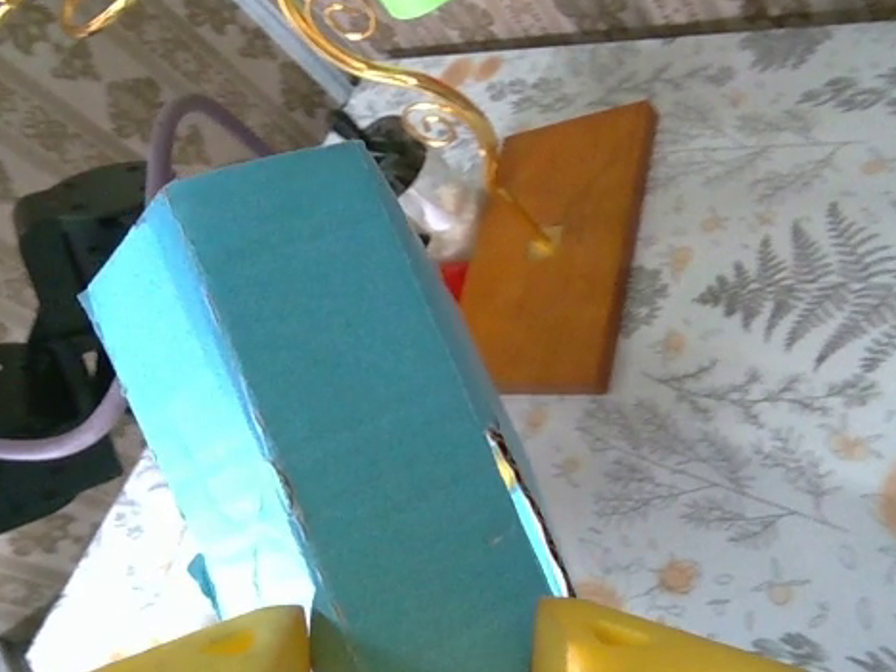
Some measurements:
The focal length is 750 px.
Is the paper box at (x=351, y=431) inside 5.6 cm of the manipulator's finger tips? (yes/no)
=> Yes
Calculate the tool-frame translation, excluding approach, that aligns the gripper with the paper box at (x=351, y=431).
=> Left: 0.9 cm; up: 2.4 cm
